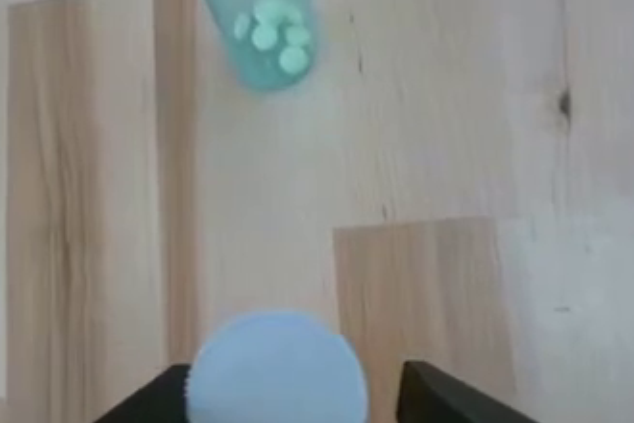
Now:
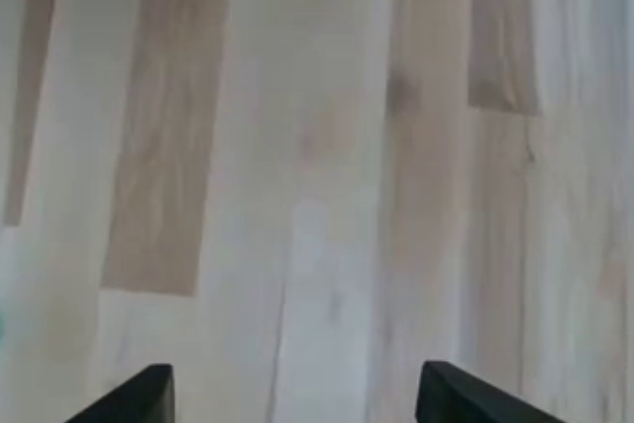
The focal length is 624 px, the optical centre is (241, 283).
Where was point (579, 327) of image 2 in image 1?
out of view
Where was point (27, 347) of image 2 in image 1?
[374, 58]
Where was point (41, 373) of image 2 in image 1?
[413, 98]
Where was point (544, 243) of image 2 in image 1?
out of view
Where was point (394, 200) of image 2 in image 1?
out of view
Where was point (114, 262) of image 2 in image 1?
out of view
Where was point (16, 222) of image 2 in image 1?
out of view
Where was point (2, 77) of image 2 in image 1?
out of view
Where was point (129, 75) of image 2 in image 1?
out of view
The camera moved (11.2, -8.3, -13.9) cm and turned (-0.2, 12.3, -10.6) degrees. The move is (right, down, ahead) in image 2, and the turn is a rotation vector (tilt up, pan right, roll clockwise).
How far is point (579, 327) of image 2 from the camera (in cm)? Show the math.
In image 1: out of view, so can't triangulate
Estimated depth ~ 31.1 cm
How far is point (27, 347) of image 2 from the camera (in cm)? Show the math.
In image 1: (374, 58)
Lens distortion: small
Corrected for the turn = (374, 58) rotated by (0.2, -12.3, 10.6) degrees = (277, 77)
Shift in y = 77 - 347 = -270 px
Pixels from centre = 77 - 283 = -206 px
Depth = (focal length * move down - pixels from centre * move ahead) / shift = (624 * (-8.3) - (-206) * (-13.9)) / (-270) = (-5179.2 - 2863.4) / (-270) = -8042.6 / (-270) = 29.8 cm
